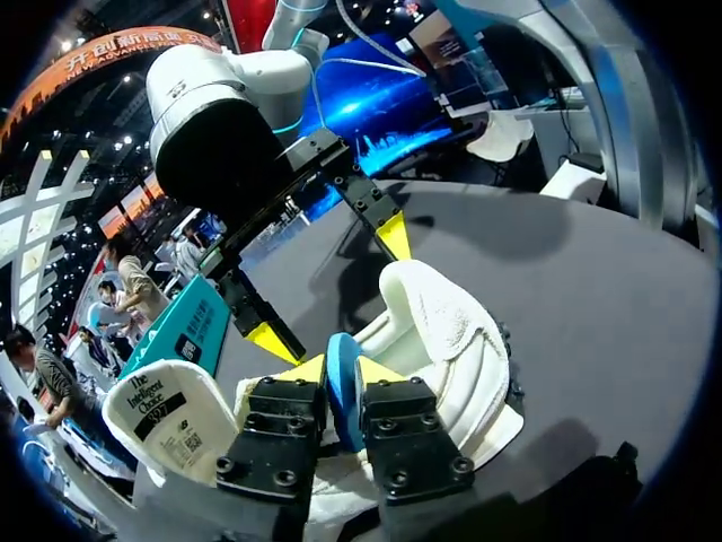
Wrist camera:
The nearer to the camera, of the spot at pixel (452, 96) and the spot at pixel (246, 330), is the spot at pixel (246, 330).
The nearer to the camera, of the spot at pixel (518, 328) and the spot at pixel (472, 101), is the spot at pixel (518, 328).
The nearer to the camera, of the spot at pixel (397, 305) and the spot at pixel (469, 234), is the spot at pixel (397, 305).
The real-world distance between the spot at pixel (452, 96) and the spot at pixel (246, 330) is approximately 5058 mm.
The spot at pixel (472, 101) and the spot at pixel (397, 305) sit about 4823 mm from each other.
